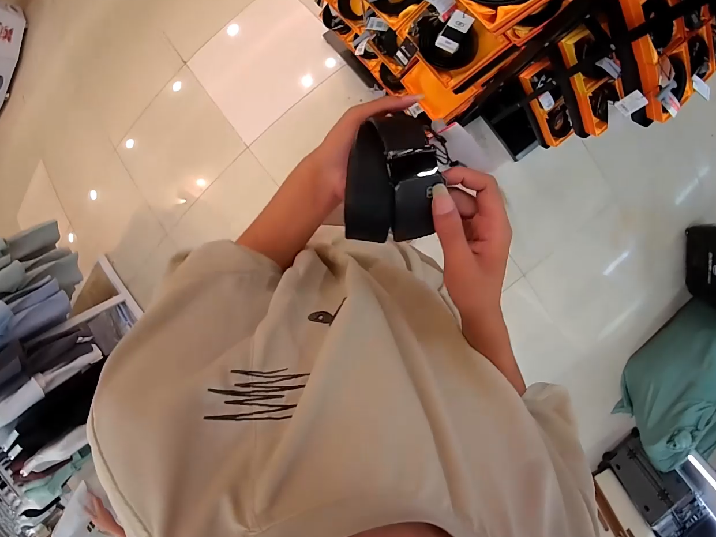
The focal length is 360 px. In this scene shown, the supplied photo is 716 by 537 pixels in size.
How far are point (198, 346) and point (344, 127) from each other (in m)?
0.227

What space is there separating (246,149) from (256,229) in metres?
1.229

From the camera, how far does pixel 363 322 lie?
292 mm

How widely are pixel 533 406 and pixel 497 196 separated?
0.926 ft

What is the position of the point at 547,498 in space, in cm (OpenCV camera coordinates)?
(14.8, 18.9, 21.4)

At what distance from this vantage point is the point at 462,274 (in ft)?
0.897

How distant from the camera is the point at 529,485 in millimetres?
218

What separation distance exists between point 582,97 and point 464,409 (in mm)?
848

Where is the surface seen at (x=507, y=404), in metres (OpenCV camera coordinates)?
(0.134, 0.126, 0.290)

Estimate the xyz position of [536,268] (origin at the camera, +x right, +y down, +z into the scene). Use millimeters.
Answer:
(775, 1, 1422)

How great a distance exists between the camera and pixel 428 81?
2.647ft

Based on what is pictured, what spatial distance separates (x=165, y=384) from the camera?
0.188 m

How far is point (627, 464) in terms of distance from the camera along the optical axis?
1422 millimetres

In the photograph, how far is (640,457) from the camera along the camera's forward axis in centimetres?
135.5

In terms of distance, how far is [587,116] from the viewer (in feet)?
2.405

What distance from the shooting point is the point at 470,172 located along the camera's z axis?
25.6 cm
